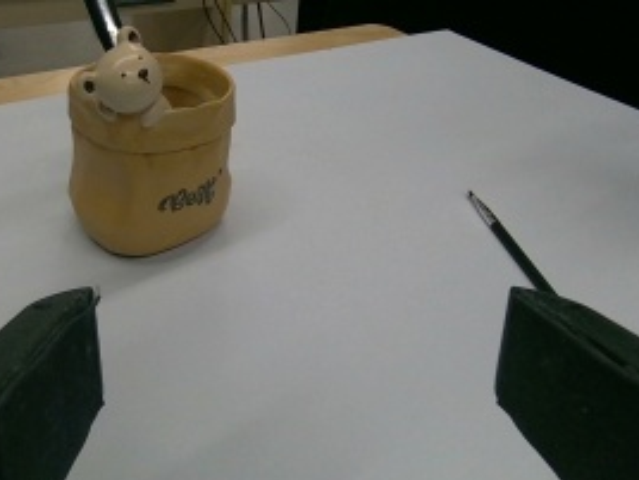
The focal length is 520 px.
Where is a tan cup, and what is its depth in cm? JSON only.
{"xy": [149, 173], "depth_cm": 23.5}
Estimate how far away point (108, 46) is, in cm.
24.7
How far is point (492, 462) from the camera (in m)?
0.20
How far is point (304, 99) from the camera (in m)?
0.44
